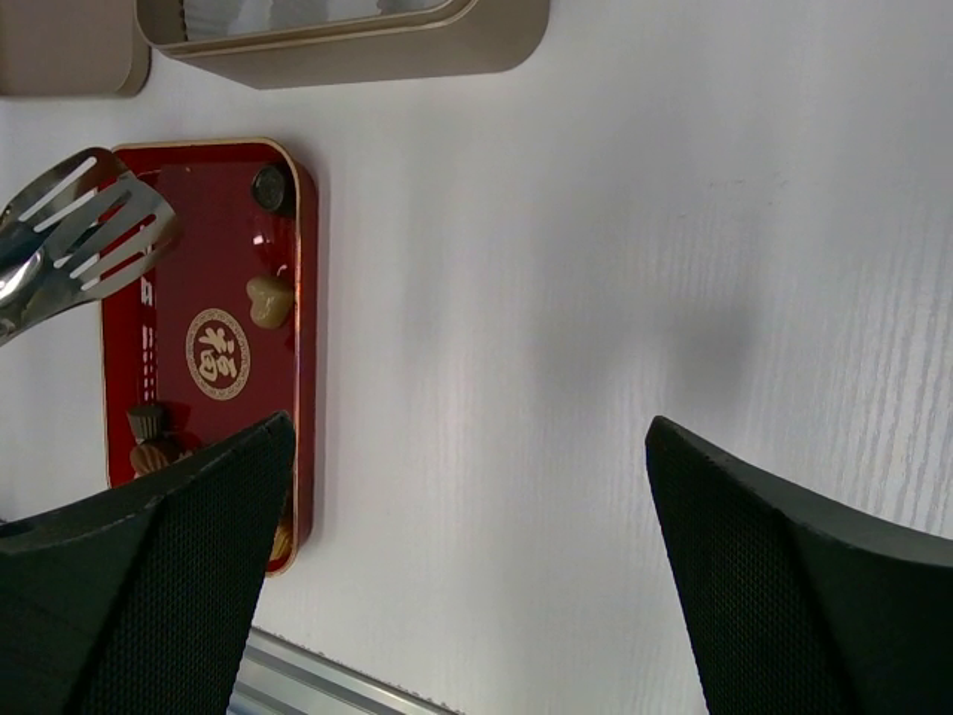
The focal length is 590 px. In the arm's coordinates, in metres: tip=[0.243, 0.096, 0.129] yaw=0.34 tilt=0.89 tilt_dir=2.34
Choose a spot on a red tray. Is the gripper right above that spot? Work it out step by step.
Red tray: at (157, 321)
Where the gripper would land: (593, 378)
Offset right in the image ≈ -0.285 m
Offset up in the image ≈ 0.019 m
Image right, in the arm's axes = (cos(yaw), sin(yaw)) = (cos(0.34), sin(0.34)) = (0.943, 0.333)
Image up, in the arm's axes = (-sin(yaw), cos(yaw)) = (-0.333, 0.943)
Move = offset right × image right + offset up × image up = -0.285 × (0.943, 0.333) + 0.019 × (-0.333, 0.943) = (-0.275, -0.077) m
Target = tip + move = (0.243, 0.096) + (-0.275, -0.077) = (-0.032, 0.019) m
Length of the move = √((-0.275)² + (-0.077)²) = 0.286 m
Lined up (within 0.02 m)? 0.286 ≥ 0.02, so no
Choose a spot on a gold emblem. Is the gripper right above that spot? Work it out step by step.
Gold emblem: at (216, 343)
Where the gripper would land: (593, 378)
Offset right in the image ≈ -0.230 m
Offset up in the image ≈ 0.006 m
Image right, in the arm's axes = (cos(yaw), sin(yaw)) = (cos(0.34), sin(0.34)) = (0.943, 0.333)
Image up, in the arm's axes = (-sin(yaw), cos(yaw)) = (-0.333, 0.943)
Move = offset right × image right + offset up × image up = -0.230 × (0.943, 0.333) + 0.006 × (-0.333, 0.943) = (-0.219, -0.071) m
Target = tip + move = (0.243, 0.096) + (-0.219, -0.071) = (0.024, 0.025) m
Length of the move = √((-0.219)² + (-0.071)²) = 0.230 m
Lined up (within 0.02 m)? 0.230 ≥ 0.02, so no
